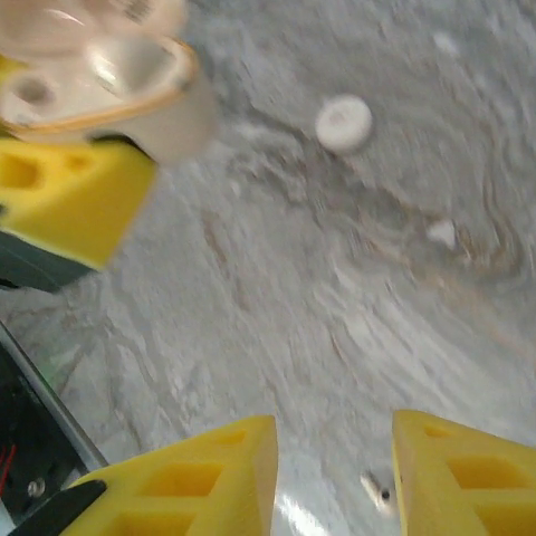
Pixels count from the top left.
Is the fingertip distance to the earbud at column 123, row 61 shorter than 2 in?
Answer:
No.
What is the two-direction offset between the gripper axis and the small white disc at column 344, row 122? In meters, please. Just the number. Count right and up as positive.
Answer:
0.012, 0.028
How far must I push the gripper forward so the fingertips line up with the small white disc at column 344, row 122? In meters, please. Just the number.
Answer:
0.308
